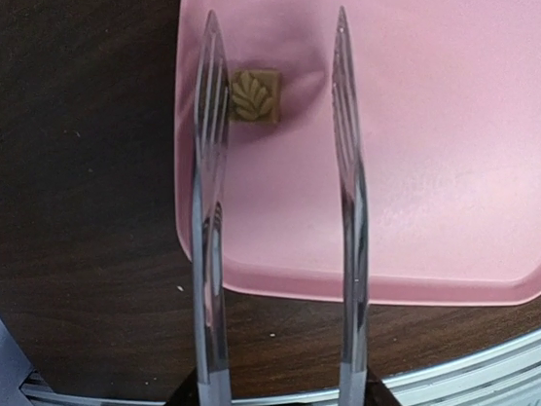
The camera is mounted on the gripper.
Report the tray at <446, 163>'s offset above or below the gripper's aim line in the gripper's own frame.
up 1.9 inches
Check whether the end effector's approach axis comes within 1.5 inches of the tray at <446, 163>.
no
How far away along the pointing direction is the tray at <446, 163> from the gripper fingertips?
roughly 2.9 inches
